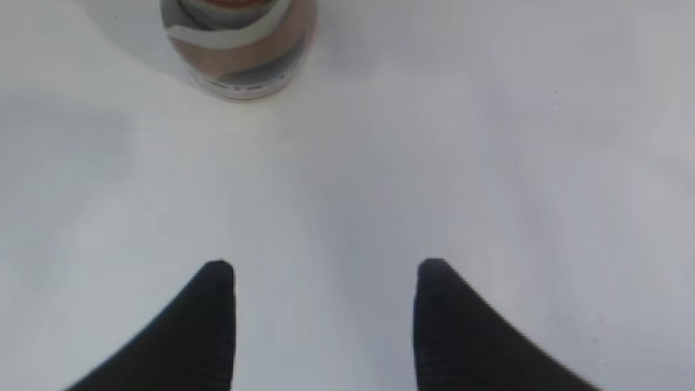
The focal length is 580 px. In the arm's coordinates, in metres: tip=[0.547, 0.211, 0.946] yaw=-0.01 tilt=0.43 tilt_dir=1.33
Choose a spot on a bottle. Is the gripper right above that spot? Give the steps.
Bottle: pixel (238, 6)
Where the gripper would land: (285, 226)
Offset right in the image ≈ -0.020 m
Offset up in the image ≈ 0.072 m
Image right, in the arm's axes = (cos(yaw), sin(yaw)) = (cos(-0.01), sin(-0.01)) = (1.000, -0.010)
Image up, in the arm's axes = (-sin(yaw), cos(yaw)) = (0.010, 1.000)
Move = offset right × image right + offset up × image up = -0.020 × (1.000, -0.010) + 0.072 × (0.010, 1.000) = (-0.019, 0.072) m
Goal = tip + move = (0.547, 0.211) + (-0.019, 0.072) = (0.528, 0.283) m
Length of the move = √((-0.019)² + 0.072²) = 0.074 m
Lined up (within 0.02 m)? 0.074 ≥ 0.02, so no
